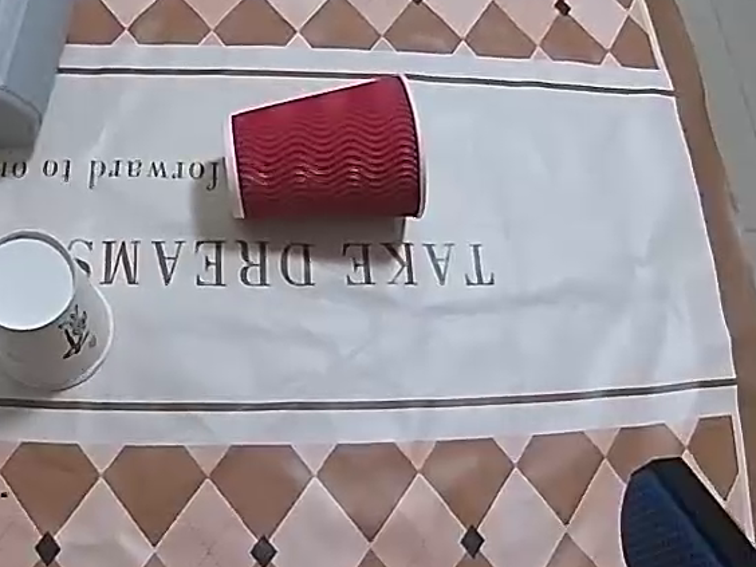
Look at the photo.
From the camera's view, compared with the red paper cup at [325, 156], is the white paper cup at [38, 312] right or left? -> left
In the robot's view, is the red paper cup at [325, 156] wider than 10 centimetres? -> no
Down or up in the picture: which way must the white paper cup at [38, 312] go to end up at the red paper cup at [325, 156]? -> up
